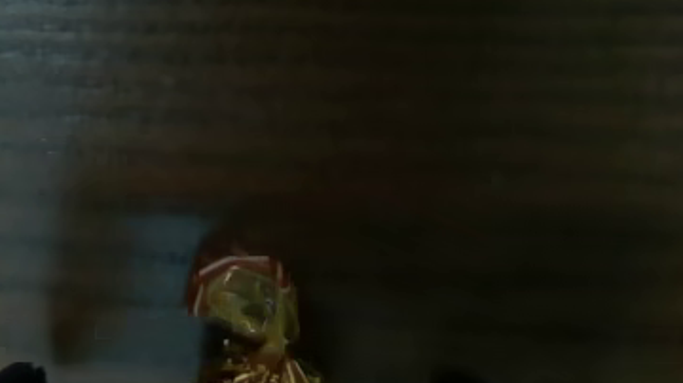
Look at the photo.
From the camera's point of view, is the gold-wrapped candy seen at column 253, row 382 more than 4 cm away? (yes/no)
yes
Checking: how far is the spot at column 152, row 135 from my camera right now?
8.3 cm
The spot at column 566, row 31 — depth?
8.3 cm
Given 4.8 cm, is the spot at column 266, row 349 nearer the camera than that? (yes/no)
no
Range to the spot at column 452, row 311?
10.1 cm
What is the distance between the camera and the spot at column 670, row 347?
10.8 cm
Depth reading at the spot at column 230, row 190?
8.8 cm
